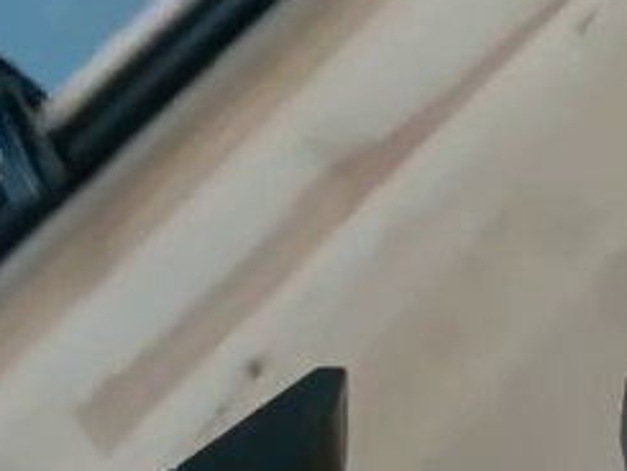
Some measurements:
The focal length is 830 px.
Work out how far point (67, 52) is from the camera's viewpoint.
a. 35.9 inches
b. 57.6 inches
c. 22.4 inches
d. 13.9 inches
b.
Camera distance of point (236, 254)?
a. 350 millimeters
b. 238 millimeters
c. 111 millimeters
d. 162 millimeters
a.
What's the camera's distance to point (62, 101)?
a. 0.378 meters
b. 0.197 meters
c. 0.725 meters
a.
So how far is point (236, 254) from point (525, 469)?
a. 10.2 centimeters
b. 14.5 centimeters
b.
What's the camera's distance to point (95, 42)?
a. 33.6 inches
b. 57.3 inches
b.
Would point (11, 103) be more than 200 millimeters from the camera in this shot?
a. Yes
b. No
a.
